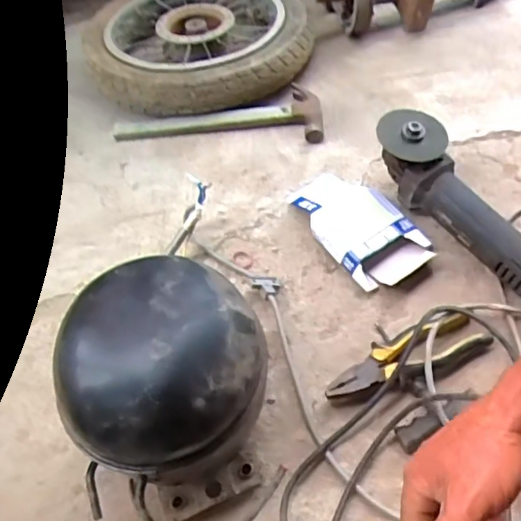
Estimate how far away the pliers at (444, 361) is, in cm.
60.6
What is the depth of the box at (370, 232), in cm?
72.3
